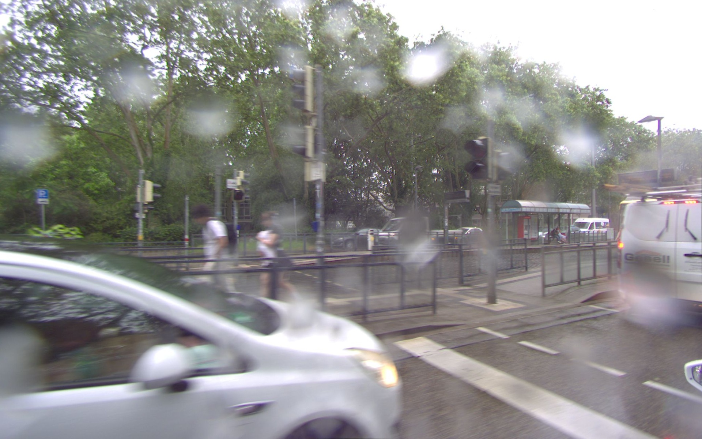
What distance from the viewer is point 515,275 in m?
9.99

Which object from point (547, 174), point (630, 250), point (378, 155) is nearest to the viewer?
point (630, 250)

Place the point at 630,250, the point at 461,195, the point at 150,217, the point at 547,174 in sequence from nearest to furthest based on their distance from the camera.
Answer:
the point at 630,250, the point at 461,195, the point at 150,217, the point at 547,174

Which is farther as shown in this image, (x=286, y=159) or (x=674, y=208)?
(x=286, y=159)

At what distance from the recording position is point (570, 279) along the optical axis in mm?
8657

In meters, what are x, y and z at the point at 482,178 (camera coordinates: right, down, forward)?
(2.45, -0.79, 6.87)

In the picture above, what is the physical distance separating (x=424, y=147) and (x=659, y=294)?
2848 centimetres

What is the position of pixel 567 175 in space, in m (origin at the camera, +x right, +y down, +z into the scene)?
(24.79, -5.23, 41.66)

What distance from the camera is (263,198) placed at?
3071 centimetres

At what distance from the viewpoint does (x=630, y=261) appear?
240 inches

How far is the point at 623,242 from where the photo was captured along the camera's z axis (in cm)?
623

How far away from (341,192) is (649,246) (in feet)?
92.0

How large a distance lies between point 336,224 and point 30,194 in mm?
20539

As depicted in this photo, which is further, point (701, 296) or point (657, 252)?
point (657, 252)

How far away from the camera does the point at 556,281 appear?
8.09 meters

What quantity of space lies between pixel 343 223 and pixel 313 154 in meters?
28.6

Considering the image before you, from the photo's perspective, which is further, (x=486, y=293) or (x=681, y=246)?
(x=486, y=293)

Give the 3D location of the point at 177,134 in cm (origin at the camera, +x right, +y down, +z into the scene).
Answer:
(-2297, -1103, 4694)

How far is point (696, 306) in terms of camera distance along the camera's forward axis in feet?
17.7

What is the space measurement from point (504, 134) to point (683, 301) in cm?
375

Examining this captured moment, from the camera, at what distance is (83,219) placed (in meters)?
23.5

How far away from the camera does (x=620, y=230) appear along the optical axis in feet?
20.7

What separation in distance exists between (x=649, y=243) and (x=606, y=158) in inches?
2289
